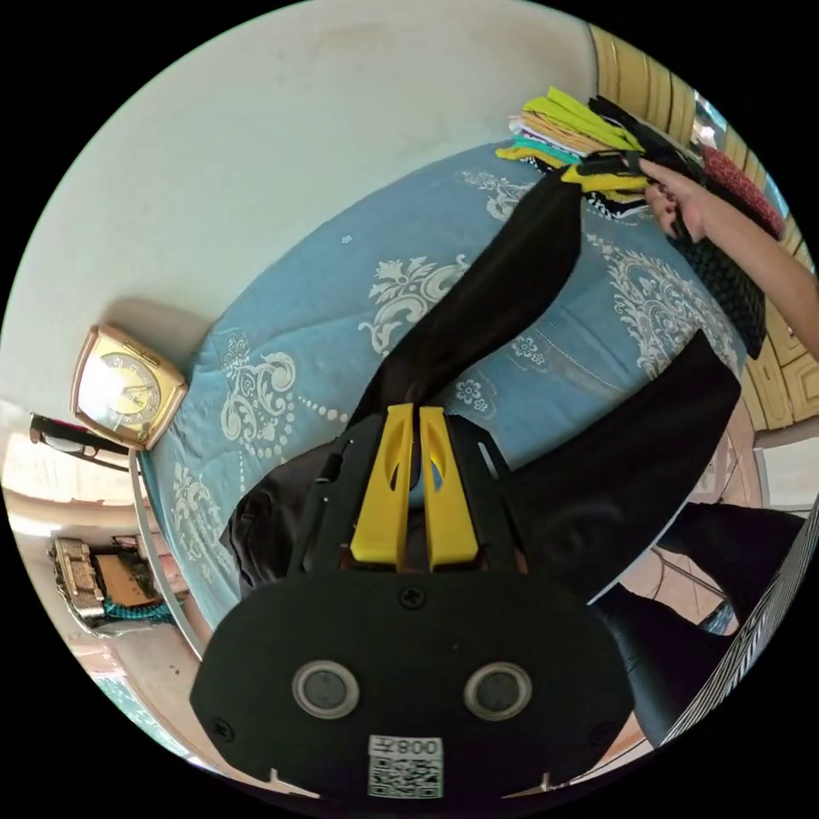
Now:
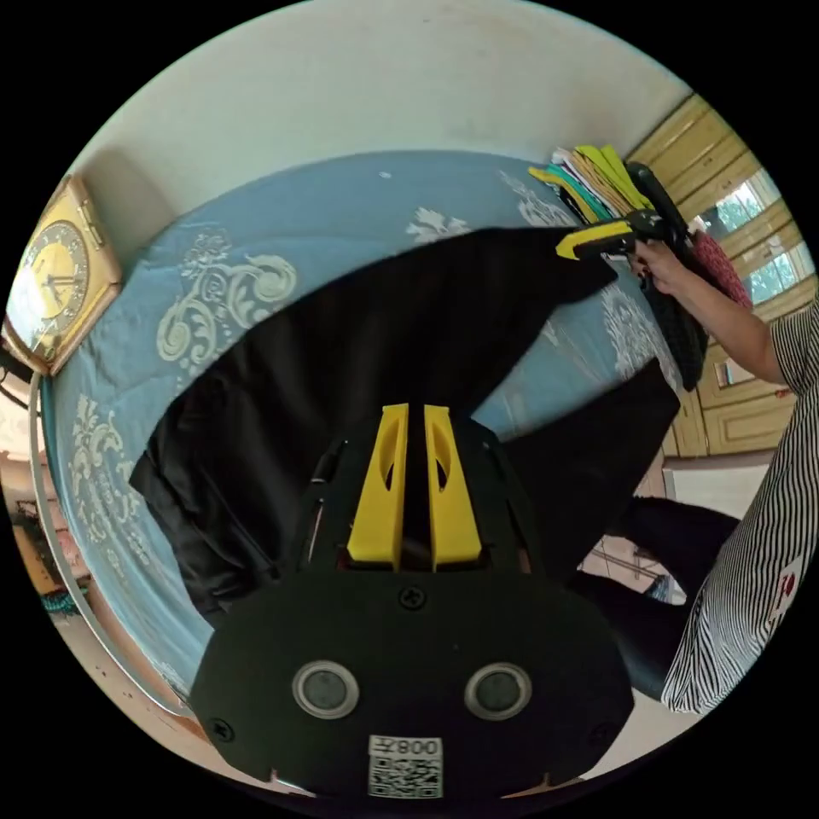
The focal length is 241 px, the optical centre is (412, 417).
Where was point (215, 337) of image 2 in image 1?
[255, 422]
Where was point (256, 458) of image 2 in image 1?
[287, 505]
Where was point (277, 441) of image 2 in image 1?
[298, 493]
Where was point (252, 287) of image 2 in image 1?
[270, 381]
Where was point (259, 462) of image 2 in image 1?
[289, 508]
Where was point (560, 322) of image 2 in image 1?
[546, 333]
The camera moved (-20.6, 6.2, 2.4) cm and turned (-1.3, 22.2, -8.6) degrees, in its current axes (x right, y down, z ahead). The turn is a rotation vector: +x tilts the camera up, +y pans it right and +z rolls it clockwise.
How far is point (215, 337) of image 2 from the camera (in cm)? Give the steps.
Match in image 1: (255, 422)
Lens distortion: too large to triangulate
Depth ≈ 28.9 cm
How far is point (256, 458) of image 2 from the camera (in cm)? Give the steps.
Match in image 1: (287, 505)
Lens distortion: too large to triangulate
Depth ≈ 26.6 cm
